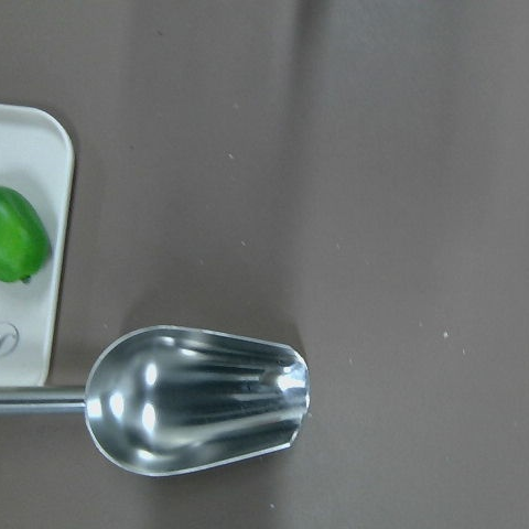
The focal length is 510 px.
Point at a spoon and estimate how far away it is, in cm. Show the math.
Pixel: (175, 399)
Edge pixels: (134, 332), (134, 472)
Size in pixels = 472 - 332 = 140 px
Physical size ≈ 9.1 cm
Distance = focal length × physical size / size in pixels = 510 × 9.1 / 140 = 33.1 cm
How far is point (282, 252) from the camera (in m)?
0.372
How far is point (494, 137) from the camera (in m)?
0.366
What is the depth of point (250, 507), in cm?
37.1
